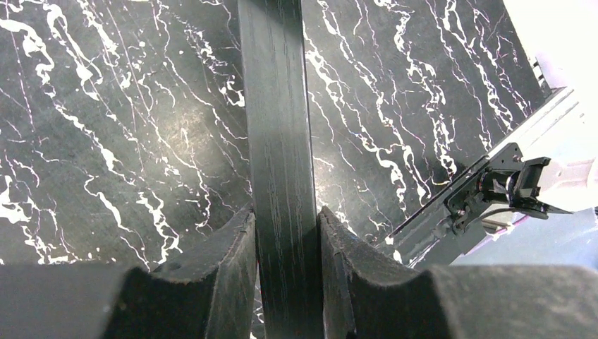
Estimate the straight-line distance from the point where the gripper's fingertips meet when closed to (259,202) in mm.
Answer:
27

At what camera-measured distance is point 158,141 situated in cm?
40.8

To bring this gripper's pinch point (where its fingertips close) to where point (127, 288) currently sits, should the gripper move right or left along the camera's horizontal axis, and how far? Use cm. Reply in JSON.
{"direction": "left", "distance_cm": 1.6}

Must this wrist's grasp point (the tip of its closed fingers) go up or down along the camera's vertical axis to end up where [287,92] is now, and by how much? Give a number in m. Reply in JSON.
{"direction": "up", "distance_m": 0.049}

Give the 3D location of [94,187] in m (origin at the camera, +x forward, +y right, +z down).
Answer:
(0.388, -0.256, 0.019)

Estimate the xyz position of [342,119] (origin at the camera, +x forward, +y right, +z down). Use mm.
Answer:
(485, 78, -85)

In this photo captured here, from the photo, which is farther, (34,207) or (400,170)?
(400,170)

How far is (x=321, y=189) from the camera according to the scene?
0.48 meters

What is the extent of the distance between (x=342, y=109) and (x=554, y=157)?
1.628ft

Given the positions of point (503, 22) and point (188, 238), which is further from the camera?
point (503, 22)

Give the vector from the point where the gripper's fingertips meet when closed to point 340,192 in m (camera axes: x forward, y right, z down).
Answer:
(0.341, 0.078, 0.014)

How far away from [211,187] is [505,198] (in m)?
0.49

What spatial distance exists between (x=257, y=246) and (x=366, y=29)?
1.538ft

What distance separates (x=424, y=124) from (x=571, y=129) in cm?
37.9

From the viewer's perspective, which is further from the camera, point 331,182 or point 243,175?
point 331,182

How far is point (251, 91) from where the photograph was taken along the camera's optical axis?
122 mm

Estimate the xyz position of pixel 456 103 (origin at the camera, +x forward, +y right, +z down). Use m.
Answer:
(0.551, 0.297, -0.125)

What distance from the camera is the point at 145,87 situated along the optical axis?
1.314 ft

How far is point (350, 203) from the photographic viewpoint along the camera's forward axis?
49.6 cm

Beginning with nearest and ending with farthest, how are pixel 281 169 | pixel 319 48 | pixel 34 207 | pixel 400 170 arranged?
pixel 281 169 < pixel 34 207 < pixel 319 48 < pixel 400 170

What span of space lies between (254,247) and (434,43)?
0.55 m

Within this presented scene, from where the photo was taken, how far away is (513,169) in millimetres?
572

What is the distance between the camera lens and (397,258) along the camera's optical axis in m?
0.53

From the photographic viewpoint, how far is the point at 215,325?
0.201 ft

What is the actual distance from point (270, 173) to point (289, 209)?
0.02 meters

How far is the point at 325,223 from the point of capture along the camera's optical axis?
0.380ft

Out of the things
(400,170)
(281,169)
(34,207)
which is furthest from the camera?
(400,170)
